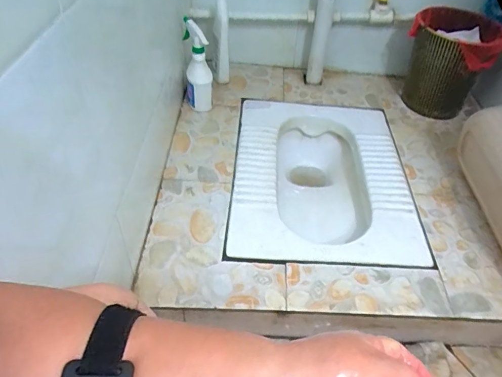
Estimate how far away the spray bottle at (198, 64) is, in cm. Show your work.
Opposite edges: (195, 22), (201, 112)
Actual span: about 23.3 cm
Span in pixels = sqrt((201 - 195)^2 + (112 - 22)^2) = 90 px
Focal length: about 390 px
Depth = focal length * actual span / span in pixels = 390 * 23.3 / 90 = 101.0 cm
